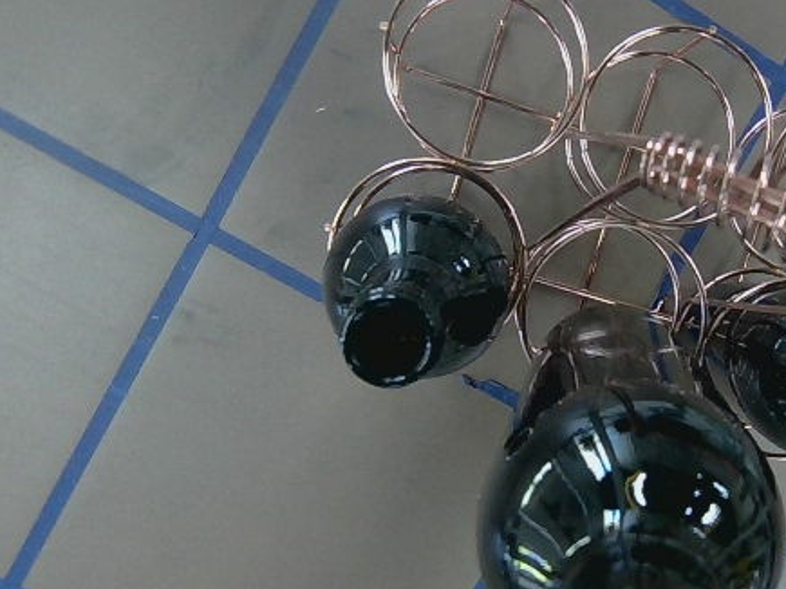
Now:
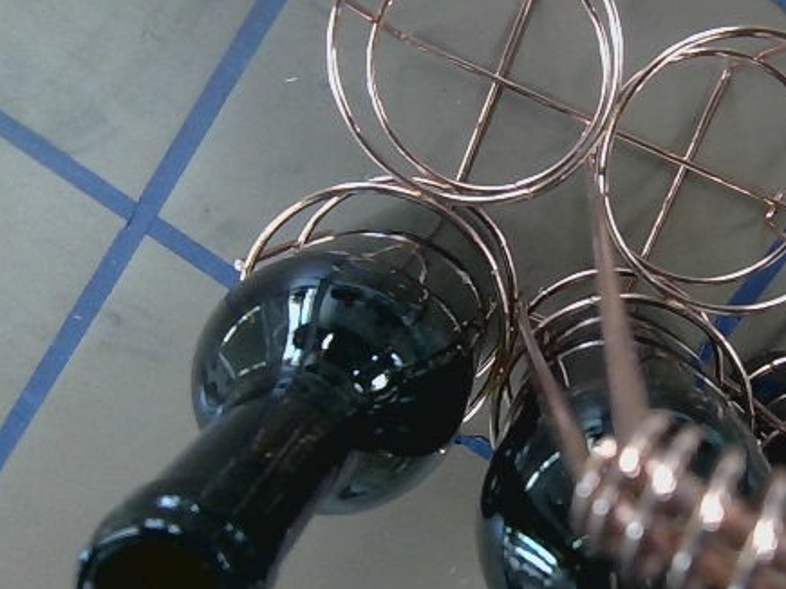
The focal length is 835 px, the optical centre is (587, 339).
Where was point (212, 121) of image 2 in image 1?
[259, 148]
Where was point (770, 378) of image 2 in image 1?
[716, 287]
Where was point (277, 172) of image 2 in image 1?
[313, 183]
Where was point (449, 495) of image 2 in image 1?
[471, 432]
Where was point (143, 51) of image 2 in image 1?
[200, 98]
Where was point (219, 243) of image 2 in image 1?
[270, 244]
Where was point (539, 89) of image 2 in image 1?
[513, 100]
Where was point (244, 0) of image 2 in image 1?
[279, 52]
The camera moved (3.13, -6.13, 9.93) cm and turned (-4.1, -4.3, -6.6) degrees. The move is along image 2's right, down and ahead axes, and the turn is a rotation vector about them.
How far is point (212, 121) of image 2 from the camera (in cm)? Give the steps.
Match in image 1: (259, 148)
Lens distortion: small
Without the rotation = (259, 148) rotated by (4.1, 4.3, 6.6) degrees = (351, 57)
Shift in x = 351 - 212 = 139 px
Pixels from centre = 351 - 587 = -236 px
Depth = (focal length · move right - pixels from centre · move ahead) / shift = (835 · 3.13 - (-236) · 9.93) / 139 = (2613.55 - (-2343.48)) / 139 = 4957.03 / 139 = 35.7 cm
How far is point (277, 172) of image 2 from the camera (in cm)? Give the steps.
Match in image 1: (313, 183)
Lens distortion: small
Without the rotation = (313, 183) rotated by (4.1, 4.3, 6.6) degrees = (400, 97)
Shift in x = 400 - 277 = 123 px
Pixels from centre = 400 - 587 = -187 px
Depth = (focal length · move right - pixels from centre · move ahead) / shift = (835 · 3.13 - (-187) · 9.93) / 123 = (2613.55 - (-1856.91)) / 123 = 4470.46 / 123 = 36.3 cm
